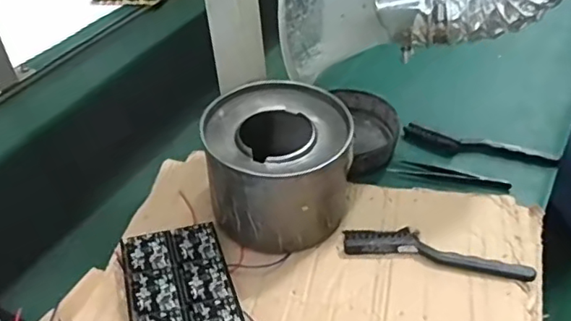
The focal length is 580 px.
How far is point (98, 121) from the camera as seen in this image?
91.1 centimetres

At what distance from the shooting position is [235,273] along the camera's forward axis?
0.544m

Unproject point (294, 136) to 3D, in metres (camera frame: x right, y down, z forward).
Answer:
(0.009, -0.025, 0.608)

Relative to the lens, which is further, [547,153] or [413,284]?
[547,153]

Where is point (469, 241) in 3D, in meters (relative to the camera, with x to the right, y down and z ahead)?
(0.178, 0.078, 0.562)

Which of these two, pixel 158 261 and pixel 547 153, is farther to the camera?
pixel 547 153

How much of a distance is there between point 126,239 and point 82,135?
39.0 centimetres

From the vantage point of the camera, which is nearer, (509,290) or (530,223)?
(509,290)

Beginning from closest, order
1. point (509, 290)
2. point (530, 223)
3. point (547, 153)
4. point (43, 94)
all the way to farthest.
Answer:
point (509, 290) < point (530, 223) < point (547, 153) < point (43, 94)

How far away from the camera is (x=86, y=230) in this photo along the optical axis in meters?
0.645

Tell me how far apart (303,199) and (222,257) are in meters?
0.097

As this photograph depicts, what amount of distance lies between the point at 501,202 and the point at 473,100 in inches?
9.02

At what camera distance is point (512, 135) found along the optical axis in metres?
0.712

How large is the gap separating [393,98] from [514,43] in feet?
0.672

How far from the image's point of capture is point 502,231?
565 mm

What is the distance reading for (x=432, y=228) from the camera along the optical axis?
57.7 cm

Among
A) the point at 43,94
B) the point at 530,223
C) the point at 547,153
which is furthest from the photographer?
the point at 43,94

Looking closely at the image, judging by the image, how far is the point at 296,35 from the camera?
58.4cm

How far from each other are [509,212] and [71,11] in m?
0.842

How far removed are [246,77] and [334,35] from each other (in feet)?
0.338

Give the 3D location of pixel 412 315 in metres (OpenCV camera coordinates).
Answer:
(0.109, 0.134, 0.499)

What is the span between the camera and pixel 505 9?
53.9 cm

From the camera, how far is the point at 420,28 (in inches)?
22.54
